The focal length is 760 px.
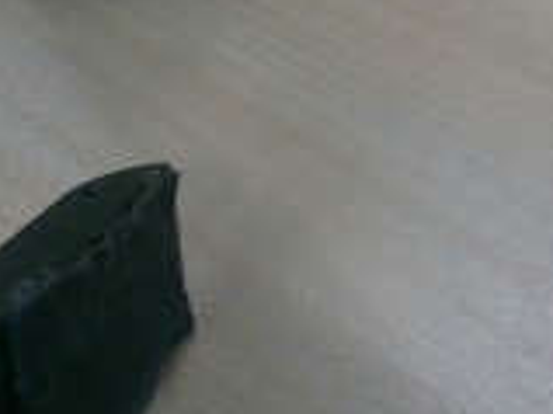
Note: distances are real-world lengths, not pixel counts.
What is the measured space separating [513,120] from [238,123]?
43 mm

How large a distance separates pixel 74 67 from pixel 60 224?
0.058 m

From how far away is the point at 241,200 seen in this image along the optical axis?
0.376ft

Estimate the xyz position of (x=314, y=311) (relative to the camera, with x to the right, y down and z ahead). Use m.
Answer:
(0.006, 0.014, 0.106)

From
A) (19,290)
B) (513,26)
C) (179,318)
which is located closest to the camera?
(19,290)

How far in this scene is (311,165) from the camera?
0.378 ft

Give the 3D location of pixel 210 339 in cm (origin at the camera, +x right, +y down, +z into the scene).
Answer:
(-0.8, 1.8, 10.7)

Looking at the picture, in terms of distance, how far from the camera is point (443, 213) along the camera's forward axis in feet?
0.356

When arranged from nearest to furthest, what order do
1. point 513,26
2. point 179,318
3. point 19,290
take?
point 19,290
point 179,318
point 513,26

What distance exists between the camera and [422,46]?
0.120m

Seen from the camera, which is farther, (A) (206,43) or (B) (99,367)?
(A) (206,43)

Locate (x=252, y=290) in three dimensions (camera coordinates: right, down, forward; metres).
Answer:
(-0.003, 0.011, 0.109)

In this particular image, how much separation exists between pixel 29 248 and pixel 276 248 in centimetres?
4.4

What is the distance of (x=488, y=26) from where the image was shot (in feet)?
0.394

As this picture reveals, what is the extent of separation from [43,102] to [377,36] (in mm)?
54

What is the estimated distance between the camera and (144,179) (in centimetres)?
8.6

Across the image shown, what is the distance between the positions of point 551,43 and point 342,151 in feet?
0.128

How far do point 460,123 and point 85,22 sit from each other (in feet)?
0.215

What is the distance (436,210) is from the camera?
0.357 ft

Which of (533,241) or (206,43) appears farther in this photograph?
(206,43)

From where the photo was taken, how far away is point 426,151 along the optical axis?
0.371 ft

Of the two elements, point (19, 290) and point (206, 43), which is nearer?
point (19, 290)

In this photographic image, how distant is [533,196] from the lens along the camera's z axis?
107 millimetres
